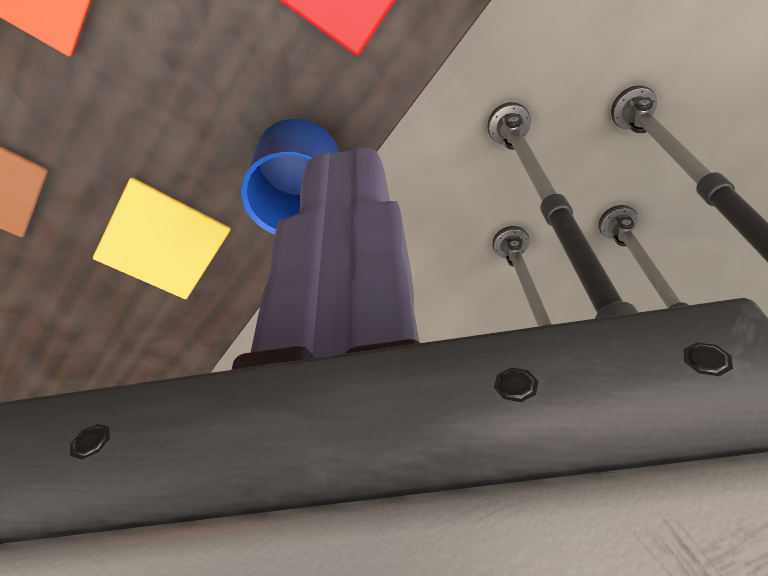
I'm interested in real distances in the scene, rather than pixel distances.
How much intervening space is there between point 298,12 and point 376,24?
53mm

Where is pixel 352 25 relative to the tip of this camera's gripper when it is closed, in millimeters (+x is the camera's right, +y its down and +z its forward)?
(-12, -151, 222)

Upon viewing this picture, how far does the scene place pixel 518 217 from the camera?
1.416 m

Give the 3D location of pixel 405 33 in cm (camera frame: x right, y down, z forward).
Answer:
(1.5, -18.0, 38.4)

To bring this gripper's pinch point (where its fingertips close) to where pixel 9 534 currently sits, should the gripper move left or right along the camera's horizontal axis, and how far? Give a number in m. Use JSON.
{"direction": "left", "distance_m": 0.030}

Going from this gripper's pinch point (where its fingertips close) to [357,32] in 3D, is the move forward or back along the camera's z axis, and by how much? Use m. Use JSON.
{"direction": "forward", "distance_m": 0.225}

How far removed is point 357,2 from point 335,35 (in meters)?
0.026

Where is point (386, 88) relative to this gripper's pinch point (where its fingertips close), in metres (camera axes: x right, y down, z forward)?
(0.012, -0.122, 0.259)

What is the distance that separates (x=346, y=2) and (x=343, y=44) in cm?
2.7

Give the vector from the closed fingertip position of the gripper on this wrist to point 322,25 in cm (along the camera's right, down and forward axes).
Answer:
(-3.2, -15.1, 22.2)

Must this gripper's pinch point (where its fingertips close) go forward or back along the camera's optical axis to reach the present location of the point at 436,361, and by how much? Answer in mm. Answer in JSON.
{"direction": "back", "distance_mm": 85}

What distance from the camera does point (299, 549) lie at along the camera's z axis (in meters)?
0.050

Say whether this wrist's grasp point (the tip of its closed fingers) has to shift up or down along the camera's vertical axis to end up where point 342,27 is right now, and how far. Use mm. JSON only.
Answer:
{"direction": "up", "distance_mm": 150}

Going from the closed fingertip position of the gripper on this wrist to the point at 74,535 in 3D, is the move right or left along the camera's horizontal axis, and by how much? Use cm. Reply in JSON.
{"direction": "left", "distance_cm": 2.3}

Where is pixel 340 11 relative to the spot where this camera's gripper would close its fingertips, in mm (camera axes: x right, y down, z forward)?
(-20, -158, 216)

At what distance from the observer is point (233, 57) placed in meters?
0.390

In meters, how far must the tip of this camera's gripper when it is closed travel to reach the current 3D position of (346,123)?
0.294

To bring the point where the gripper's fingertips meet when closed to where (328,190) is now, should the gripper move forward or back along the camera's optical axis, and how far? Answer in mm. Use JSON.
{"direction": "back", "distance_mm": 22}

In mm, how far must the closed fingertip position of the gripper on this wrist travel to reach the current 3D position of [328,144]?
280

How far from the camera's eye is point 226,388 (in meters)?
0.067
